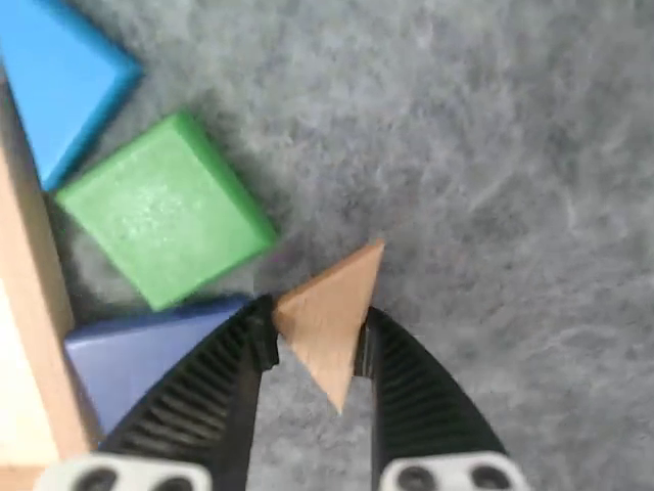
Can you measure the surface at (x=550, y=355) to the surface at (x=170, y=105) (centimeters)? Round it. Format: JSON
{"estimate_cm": 12}
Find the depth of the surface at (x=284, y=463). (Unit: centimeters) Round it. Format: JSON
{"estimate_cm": 15}
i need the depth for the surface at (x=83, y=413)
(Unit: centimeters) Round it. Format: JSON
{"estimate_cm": 13}
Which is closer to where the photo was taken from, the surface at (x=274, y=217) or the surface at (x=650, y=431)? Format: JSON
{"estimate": "surface at (x=274, y=217)"}
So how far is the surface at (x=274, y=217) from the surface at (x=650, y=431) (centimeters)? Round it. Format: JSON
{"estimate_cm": 13}
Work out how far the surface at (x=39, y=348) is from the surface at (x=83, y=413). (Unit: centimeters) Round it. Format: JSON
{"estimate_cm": 2}
